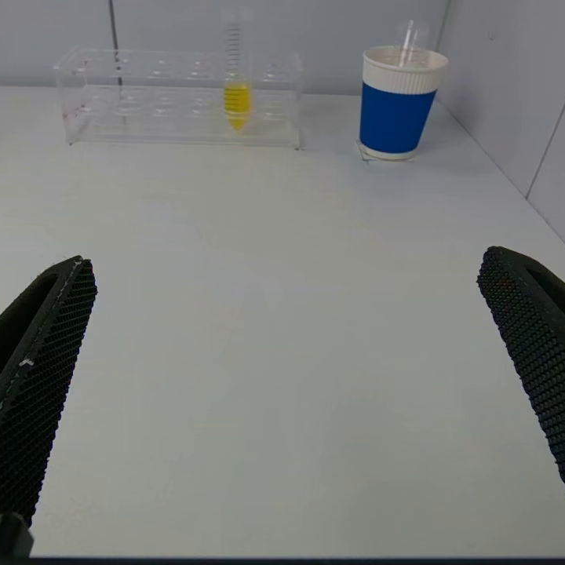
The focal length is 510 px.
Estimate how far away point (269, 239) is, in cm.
38.7
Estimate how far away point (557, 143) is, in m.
0.40
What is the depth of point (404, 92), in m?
0.46
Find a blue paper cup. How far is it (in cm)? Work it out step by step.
Pixel: (399, 87)
Edge pixels: (400, 159), (405, 65)
Span in the image = sqrt((405 - 400)^2 + (159 - 65)^2) = 94 px
True span ≈ 9.0 cm
Distance from the camera = focal length * true span / span in the image = 510 * 9.0 / 94 = 48.8 cm
